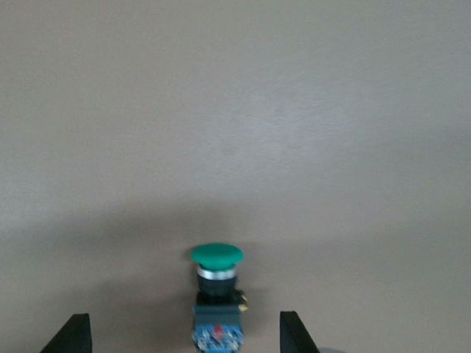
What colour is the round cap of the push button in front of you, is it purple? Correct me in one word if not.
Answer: Green
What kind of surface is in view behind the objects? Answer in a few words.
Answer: A plain, pale grey surface
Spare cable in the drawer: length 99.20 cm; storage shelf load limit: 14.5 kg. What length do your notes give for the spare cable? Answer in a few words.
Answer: 99.20 cm
What's the camera's distance to the small green-capped button at pixel column 217, row 300 in inches? Just the number.
Answer: 9.2
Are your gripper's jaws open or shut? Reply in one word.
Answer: Open
How big is the sideways gap from the hand to the small green-capped button at pixel column 217, row 300, and which way in inches?
Answer: 0.8 to the right
